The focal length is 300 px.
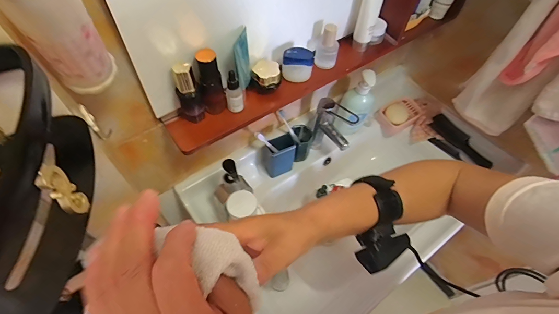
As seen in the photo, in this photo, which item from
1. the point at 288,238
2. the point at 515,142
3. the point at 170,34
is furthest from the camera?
the point at 515,142

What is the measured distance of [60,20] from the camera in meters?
0.26

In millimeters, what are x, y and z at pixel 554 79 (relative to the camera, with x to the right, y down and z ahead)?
(488, -139, 530)

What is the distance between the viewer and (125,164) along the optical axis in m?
0.56

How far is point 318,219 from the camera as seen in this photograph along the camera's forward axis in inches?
11.40

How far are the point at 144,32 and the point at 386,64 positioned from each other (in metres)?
0.86

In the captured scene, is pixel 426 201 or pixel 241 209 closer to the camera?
pixel 426 201

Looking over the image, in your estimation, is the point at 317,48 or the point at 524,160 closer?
the point at 317,48

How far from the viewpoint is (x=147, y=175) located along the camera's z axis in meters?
0.63

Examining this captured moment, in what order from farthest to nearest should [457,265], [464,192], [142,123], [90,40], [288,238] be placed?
1. [457,265]
2. [142,123]
3. [464,192]
4. [90,40]
5. [288,238]

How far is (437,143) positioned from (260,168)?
533 mm

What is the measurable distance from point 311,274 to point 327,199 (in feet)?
1.34

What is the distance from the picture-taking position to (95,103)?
1.478 feet

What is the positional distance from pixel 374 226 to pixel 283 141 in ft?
1.44

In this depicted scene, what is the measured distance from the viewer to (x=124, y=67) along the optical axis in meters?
0.44

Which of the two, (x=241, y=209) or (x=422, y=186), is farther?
(x=241, y=209)

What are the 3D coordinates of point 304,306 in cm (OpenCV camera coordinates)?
(5.4, 31.7, 63.3)

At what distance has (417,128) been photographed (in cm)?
91.1

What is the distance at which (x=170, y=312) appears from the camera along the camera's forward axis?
0.15 meters

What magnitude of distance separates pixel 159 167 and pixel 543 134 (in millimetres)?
776

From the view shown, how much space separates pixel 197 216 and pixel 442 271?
43.33 inches

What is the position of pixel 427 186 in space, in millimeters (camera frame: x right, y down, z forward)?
(187, 37, 379)

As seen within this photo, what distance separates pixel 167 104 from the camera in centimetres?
51.2
